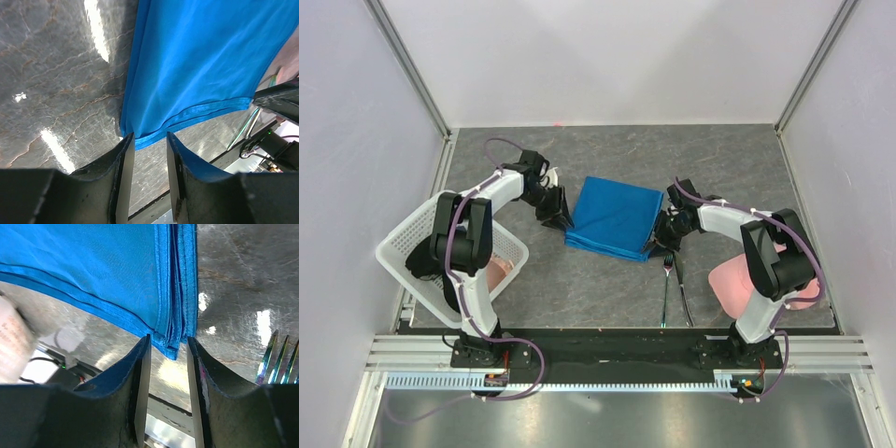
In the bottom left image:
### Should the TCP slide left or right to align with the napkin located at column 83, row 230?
left

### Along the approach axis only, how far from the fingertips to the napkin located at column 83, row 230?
0.04 m

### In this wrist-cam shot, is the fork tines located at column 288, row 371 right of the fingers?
yes

